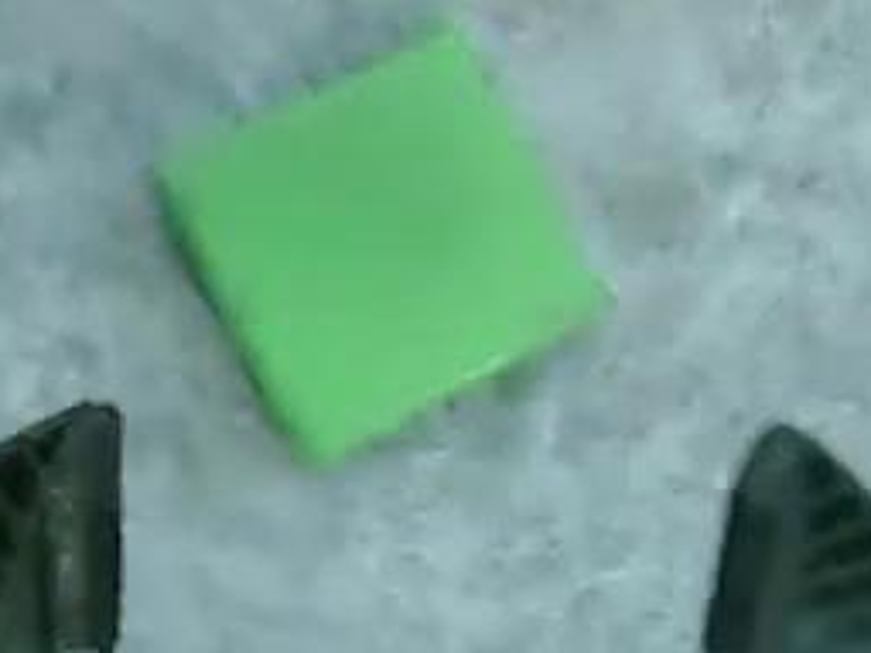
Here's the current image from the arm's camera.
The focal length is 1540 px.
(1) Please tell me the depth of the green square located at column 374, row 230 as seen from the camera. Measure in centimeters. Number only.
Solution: 15.8
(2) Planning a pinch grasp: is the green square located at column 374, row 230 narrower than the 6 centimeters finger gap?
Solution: yes
